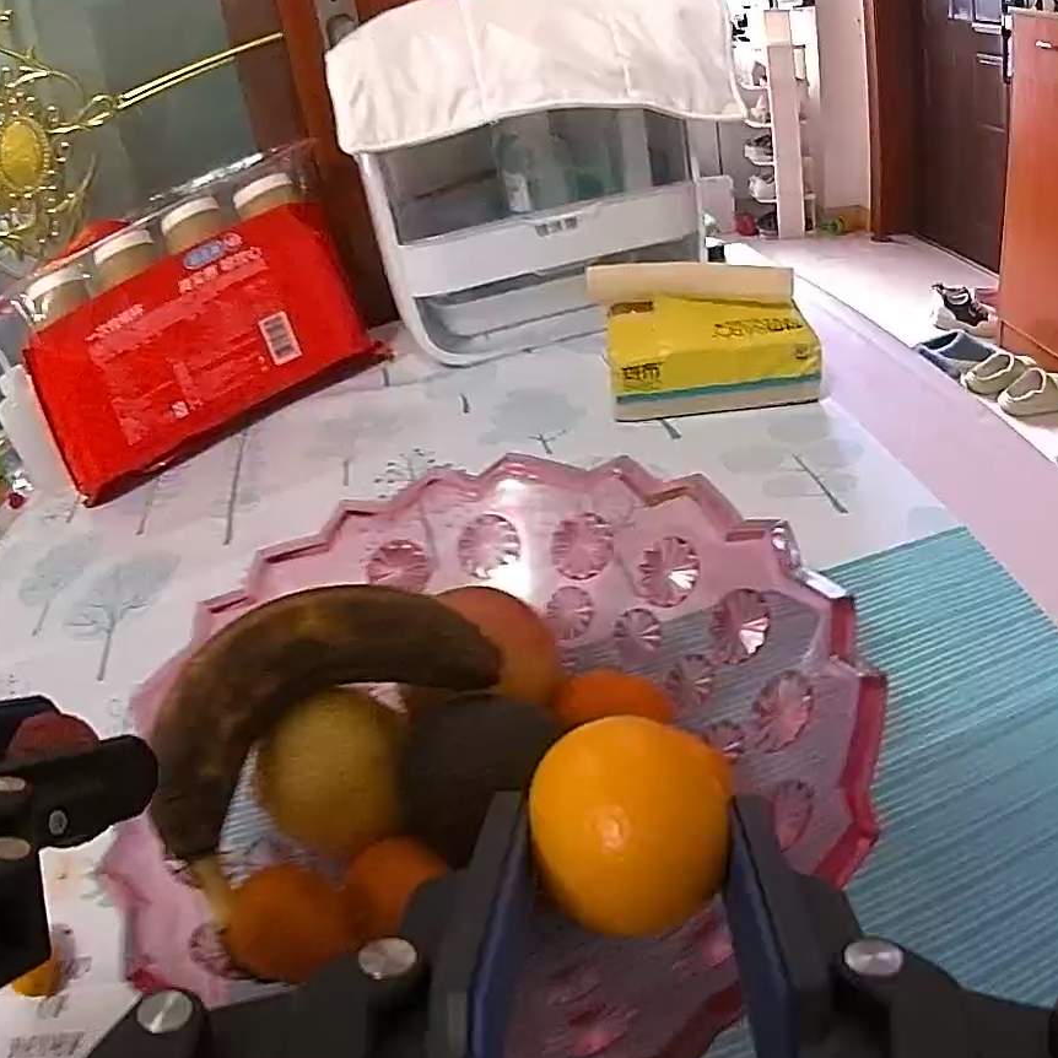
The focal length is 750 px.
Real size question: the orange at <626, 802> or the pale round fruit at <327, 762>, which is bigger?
the pale round fruit

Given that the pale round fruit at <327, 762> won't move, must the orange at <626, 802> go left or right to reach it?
left

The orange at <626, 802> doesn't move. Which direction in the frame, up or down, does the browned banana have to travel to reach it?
down

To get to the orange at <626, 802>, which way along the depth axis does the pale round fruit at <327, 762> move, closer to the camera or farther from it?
closer

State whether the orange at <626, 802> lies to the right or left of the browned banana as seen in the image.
right

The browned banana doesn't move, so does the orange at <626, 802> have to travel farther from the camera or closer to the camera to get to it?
farther

